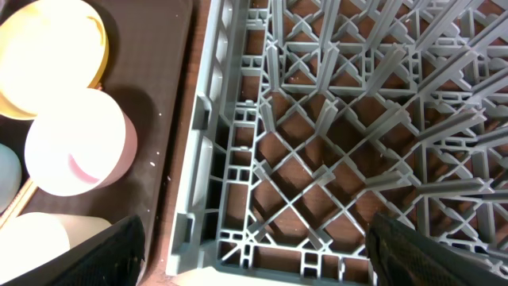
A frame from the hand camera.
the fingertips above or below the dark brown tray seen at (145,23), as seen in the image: below
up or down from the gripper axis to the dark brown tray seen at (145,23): up
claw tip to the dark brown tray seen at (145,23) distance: 0.37 meters
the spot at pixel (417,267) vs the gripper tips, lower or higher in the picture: lower
